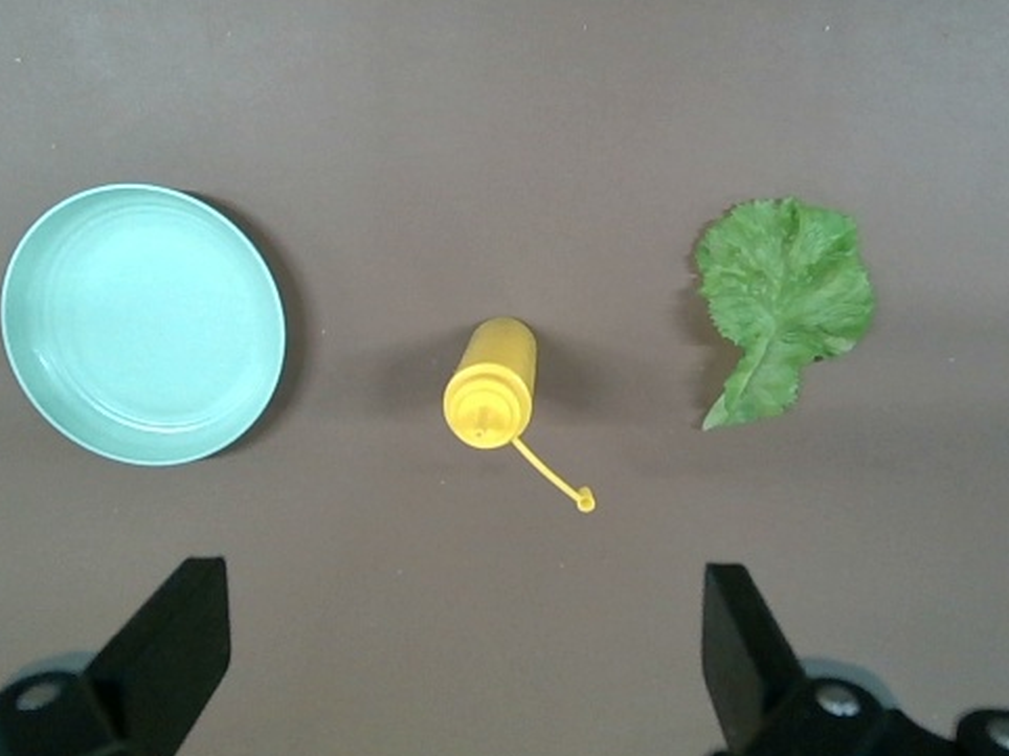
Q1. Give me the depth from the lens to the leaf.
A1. Judging by eye, the leaf is 549 mm from the camera.

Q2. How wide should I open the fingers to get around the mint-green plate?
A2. From the image, the width of the mint-green plate is estimated at 196 mm.

